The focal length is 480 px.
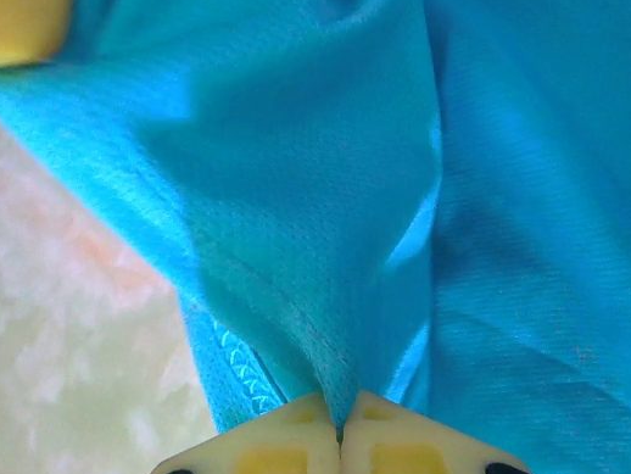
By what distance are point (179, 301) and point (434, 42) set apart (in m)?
0.125

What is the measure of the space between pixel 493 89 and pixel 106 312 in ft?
0.533

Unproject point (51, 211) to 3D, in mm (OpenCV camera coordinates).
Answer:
(-113, -11, 206)

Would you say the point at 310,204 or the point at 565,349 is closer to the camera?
the point at 310,204

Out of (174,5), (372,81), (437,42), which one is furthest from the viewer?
(437,42)

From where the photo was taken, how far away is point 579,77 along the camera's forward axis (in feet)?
0.430

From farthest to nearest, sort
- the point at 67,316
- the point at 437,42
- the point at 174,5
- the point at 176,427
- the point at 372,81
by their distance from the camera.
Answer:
the point at 67,316 > the point at 176,427 > the point at 437,42 > the point at 372,81 > the point at 174,5

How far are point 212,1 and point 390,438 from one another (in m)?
0.076

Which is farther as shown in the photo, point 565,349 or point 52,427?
point 52,427

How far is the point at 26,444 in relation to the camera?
197mm

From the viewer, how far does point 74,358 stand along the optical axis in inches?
7.62

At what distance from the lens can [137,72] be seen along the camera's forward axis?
70 mm

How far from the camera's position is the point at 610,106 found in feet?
0.420

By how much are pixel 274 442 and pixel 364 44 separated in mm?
85

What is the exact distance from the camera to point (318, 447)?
7.0cm

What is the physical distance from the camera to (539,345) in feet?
0.430

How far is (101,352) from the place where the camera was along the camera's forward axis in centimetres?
18.9

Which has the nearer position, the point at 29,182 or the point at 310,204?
the point at 310,204

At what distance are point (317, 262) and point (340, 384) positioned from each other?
21 mm

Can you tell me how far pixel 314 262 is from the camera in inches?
3.31

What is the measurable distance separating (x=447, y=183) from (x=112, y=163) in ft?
0.318

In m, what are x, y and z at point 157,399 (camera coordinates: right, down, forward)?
(-0.059, 0.060, 0.179)

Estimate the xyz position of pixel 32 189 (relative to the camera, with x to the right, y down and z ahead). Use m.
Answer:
(-0.125, -0.021, 0.211)
